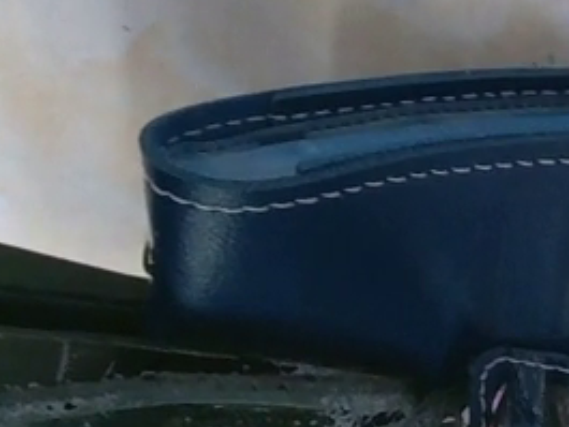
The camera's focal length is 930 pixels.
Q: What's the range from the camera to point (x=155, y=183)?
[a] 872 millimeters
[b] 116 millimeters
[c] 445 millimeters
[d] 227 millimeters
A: [b] 116 millimeters
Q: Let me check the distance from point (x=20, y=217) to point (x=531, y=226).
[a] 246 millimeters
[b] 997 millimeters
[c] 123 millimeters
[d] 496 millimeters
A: [c] 123 millimeters
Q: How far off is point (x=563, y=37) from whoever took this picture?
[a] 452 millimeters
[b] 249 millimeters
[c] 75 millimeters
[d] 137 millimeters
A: [d] 137 millimeters
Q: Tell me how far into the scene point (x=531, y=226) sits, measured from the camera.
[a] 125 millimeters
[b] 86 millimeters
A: [a] 125 millimeters
